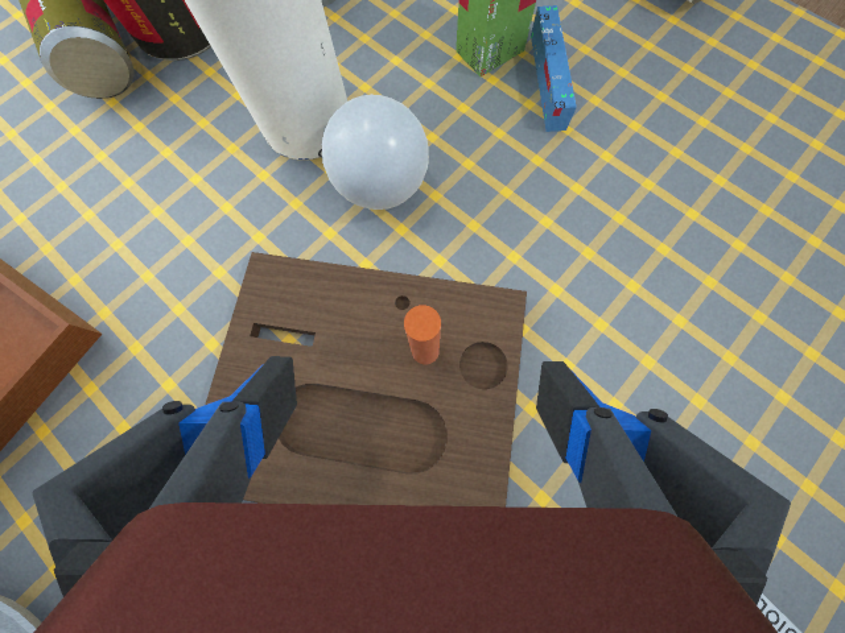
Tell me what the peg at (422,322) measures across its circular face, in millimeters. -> 16 mm
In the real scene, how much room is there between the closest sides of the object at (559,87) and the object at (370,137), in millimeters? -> 94 mm
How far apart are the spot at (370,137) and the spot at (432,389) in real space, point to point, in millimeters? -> 146 mm
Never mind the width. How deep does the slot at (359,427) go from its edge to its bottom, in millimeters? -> 9 mm
